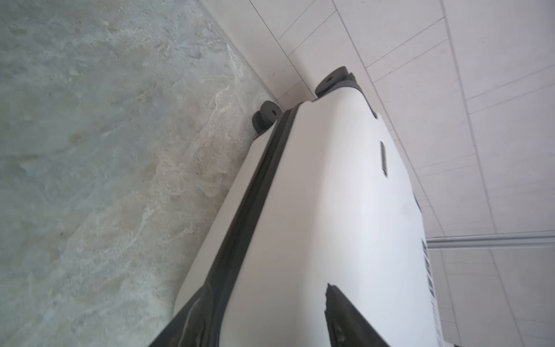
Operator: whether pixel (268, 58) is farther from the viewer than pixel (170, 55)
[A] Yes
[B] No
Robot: [A] Yes
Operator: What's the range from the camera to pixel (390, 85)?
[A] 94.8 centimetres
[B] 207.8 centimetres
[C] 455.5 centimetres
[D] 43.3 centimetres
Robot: [D] 43.3 centimetres
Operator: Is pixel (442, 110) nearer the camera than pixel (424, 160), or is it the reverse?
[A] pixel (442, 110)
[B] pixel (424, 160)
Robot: [A] pixel (442, 110)
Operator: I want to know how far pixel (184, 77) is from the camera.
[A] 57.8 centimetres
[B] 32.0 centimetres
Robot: [B] 32.0 centimetres
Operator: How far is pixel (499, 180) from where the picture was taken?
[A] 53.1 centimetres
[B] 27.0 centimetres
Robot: [A] 53.1 centimetres
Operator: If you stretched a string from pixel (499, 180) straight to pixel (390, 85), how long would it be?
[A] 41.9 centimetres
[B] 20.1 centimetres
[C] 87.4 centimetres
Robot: [A] 41.9 centimetres
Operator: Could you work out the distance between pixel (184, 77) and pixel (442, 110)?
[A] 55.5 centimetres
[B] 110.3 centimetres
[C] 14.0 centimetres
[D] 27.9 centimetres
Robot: [A] 55.5 centimetres
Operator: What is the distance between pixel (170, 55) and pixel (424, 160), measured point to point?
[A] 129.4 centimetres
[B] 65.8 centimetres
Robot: [B] 65.8 centimetres
